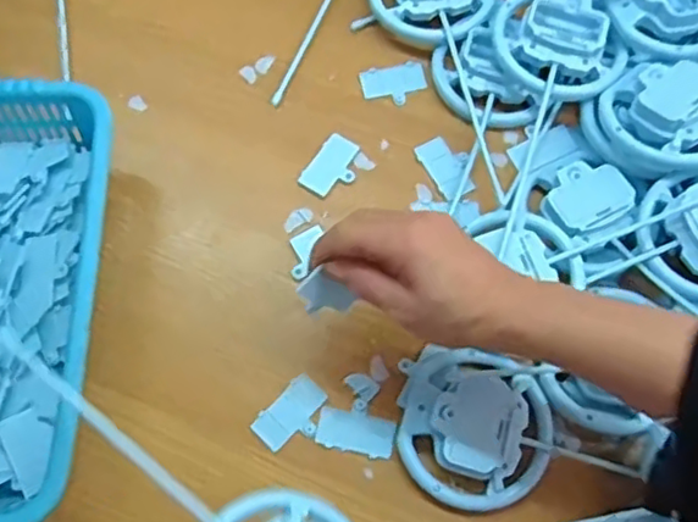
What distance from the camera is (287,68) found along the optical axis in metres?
0.605

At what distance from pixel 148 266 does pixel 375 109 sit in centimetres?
21.9

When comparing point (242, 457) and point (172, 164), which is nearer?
point (242, 457)

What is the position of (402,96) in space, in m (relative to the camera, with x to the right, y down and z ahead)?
(0.043, -0.134, 0.599)

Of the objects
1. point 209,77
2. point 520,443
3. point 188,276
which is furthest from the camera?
point 209,77

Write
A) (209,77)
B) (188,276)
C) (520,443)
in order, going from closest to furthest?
1. (520,443)
2. (188,276)
3. (209,77)

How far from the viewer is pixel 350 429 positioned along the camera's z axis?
0.501 meters

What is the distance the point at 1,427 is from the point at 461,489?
30.3cm

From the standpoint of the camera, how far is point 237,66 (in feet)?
2.005

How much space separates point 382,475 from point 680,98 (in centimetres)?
34.1

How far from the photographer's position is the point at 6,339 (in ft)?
1.601

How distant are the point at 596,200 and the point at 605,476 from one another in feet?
0.639

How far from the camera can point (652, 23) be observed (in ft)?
1.847

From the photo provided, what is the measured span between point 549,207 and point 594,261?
5.7cm

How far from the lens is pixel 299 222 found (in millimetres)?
557

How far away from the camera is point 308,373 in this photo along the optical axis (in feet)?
1.702

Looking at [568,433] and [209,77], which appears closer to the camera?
[568,433]

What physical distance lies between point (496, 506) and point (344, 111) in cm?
32.1

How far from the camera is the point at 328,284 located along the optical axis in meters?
0.436

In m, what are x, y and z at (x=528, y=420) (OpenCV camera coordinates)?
(0.122, 0.108, 0.494)

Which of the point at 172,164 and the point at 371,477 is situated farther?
the point at 172,164

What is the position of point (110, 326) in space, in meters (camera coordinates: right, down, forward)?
(-0.172, 0.047, 0.528)

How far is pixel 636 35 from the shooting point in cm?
56.6
